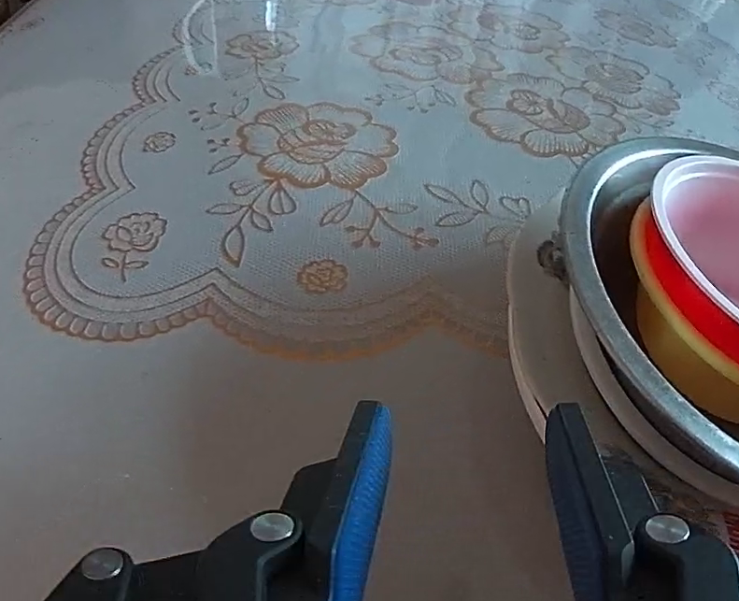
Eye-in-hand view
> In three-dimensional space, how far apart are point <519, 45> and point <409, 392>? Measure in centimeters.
Straight line: 34.7 cm.
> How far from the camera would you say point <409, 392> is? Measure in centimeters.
Around 21.1 cm.
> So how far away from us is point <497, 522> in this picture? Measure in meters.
About 0.178 m.
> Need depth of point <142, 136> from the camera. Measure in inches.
Estimated at 12.3 in.
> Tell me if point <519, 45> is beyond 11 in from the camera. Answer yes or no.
Yes.
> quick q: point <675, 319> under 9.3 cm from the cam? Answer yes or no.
No.
